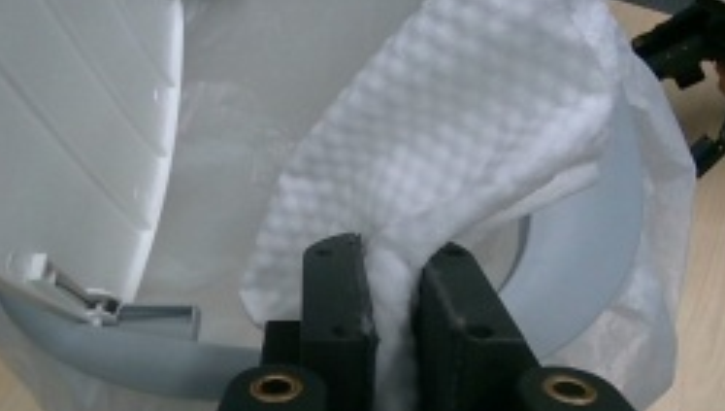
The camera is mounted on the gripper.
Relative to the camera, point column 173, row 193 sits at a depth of 260 mm.
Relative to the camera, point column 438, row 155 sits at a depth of 104 mm.
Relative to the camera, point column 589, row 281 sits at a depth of 179 mm.
